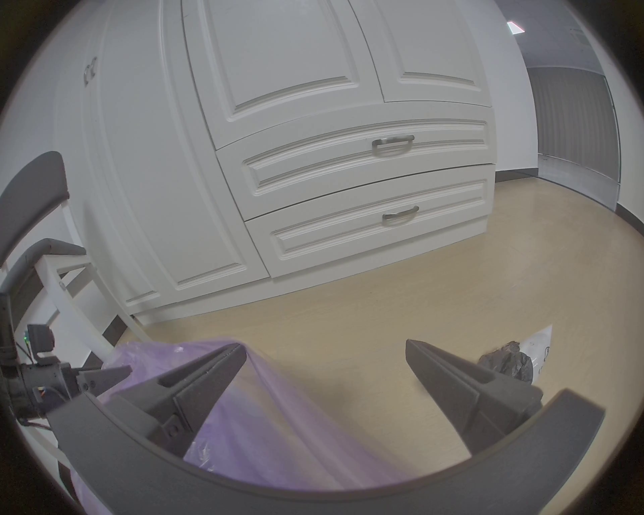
The spot at (x=427, y=218) is more remote from the camera than the spot at (x=202, y=171) by 12cm.
Going straight from the spot at (x=183, y=172) to the spot at (x=224, y=198) covers 13cm.
Of the spot at (x=372, y=385) and the spot at (x=441, y=316), nearest the camera position is the spot at (x=372, y=385).
Taking depth into account, the spot at (x=367, y=131) and the spot at (x=202, y=171) are 39cm apart.
The estimated depth of the spot at (x=367, y=131) from the camera is 33cm.
